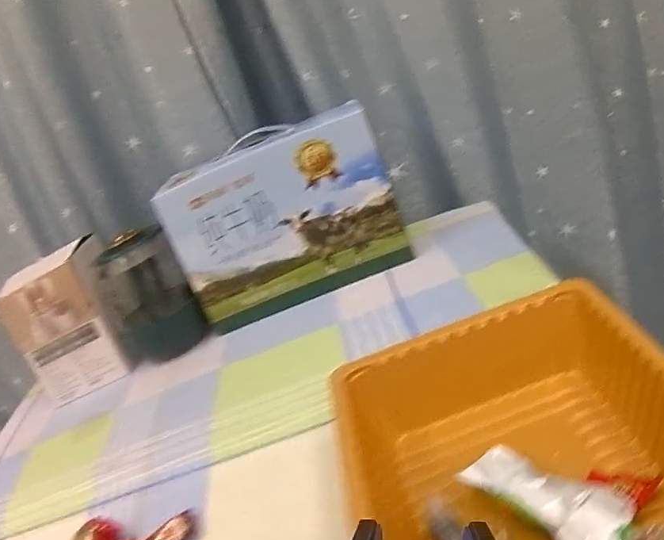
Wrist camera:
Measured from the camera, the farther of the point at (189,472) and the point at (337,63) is the point at (337,63).
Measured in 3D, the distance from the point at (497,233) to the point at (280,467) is 16 in.
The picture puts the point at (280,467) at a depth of 19 in.
